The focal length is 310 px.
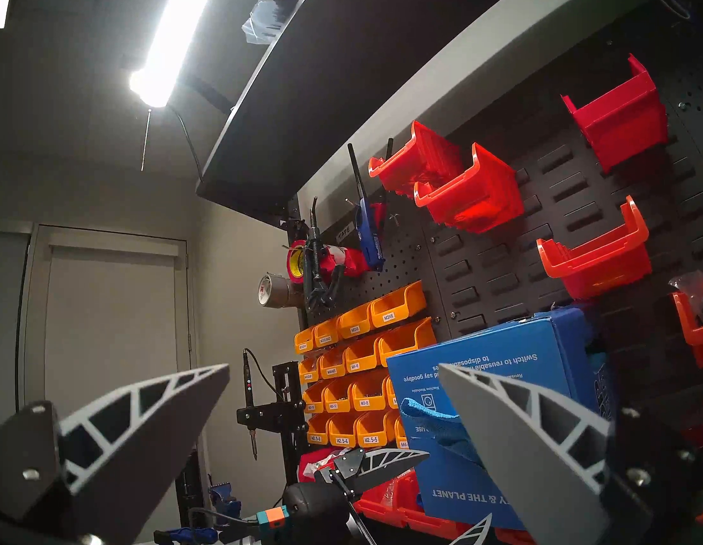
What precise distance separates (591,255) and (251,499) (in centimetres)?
183.8

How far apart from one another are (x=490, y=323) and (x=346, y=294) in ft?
1.258

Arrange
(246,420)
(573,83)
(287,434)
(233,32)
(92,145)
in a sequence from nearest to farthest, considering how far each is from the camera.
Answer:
(573,83)
(246,420)
(287,434)
(233,32)
(92,145)

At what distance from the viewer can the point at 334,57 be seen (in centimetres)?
58.8

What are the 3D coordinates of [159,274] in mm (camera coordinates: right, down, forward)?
(-1429, 5, 2172)

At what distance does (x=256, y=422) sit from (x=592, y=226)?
2.330ft

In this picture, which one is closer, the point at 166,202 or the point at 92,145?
the point at 92,145

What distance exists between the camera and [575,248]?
41.8 centimetres

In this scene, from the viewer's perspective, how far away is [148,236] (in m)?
2.184

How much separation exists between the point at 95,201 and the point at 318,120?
2.184m

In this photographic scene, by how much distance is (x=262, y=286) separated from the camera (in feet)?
2.791

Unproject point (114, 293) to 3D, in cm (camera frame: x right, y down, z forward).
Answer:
(-162.4, 13.4, 191.3)

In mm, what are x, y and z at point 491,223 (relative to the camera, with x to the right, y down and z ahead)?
(221, -78, 486)

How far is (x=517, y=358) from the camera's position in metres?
0.246

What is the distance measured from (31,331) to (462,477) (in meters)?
2.401

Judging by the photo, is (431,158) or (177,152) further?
(177,152)

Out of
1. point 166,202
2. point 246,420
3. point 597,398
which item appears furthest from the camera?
point 166,202

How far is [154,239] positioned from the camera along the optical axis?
2.205 metres

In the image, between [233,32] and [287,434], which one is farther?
[233,32]

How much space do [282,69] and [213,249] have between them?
167.8 centimetres

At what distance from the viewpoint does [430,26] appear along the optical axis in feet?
1.826

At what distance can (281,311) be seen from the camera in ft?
4.233

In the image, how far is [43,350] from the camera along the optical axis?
4.928ft
